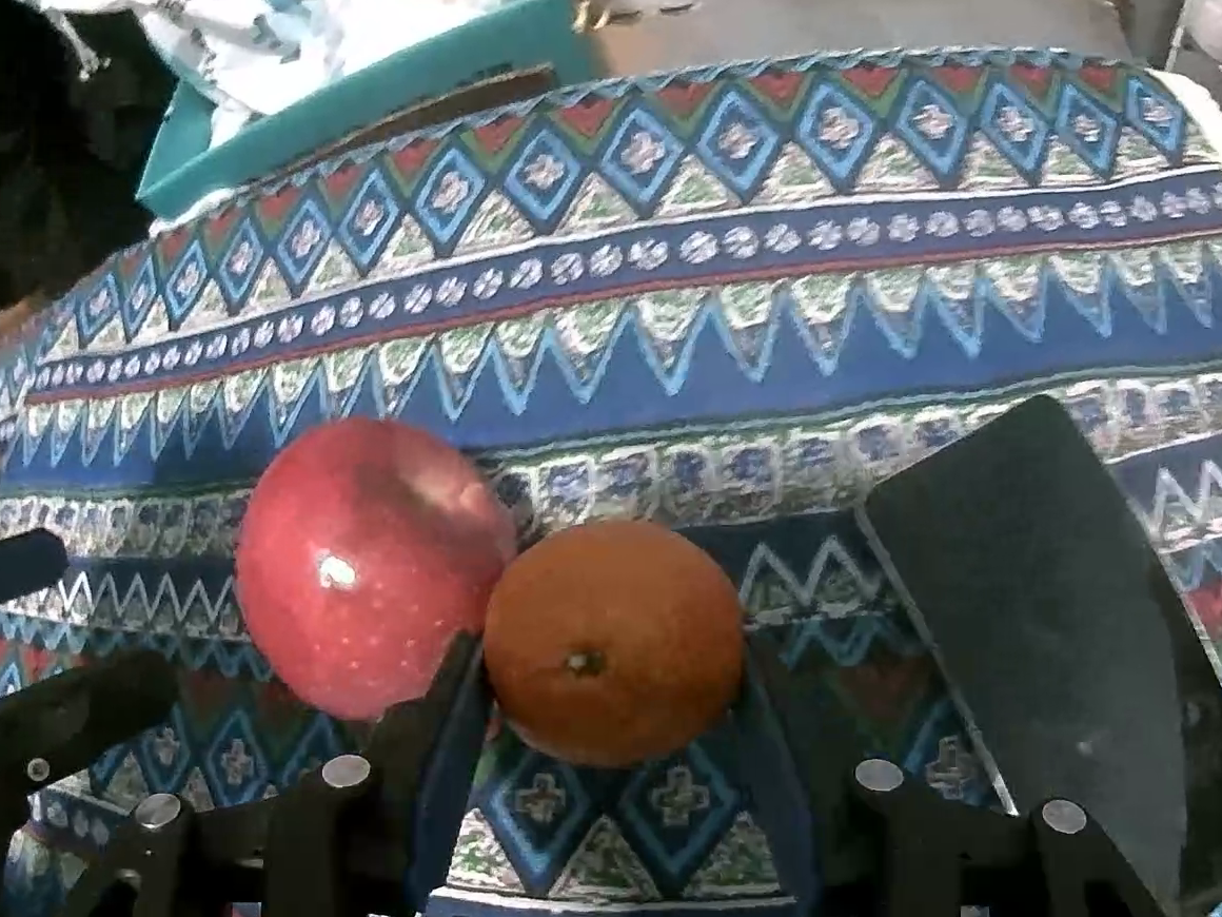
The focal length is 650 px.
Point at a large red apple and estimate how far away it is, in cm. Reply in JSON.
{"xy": [376, 541], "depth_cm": 13.2}
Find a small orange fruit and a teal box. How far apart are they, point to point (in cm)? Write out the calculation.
Small orange fruit: at (611, 626), depth ≈ 9.4 cm
Teal box: at (529, 32), depth ≈ 33.9 cm
Gap across the image ≈ 31.5 cm
Depth gap = 33.9 − 9.4 = 24.5 cm
Straight-line distance = √(gap across the image² + depth gap²) = √(31.5² + 24.5²) = 39.9 cm
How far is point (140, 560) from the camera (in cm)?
21.0
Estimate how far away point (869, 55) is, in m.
0.200
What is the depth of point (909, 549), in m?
0.151
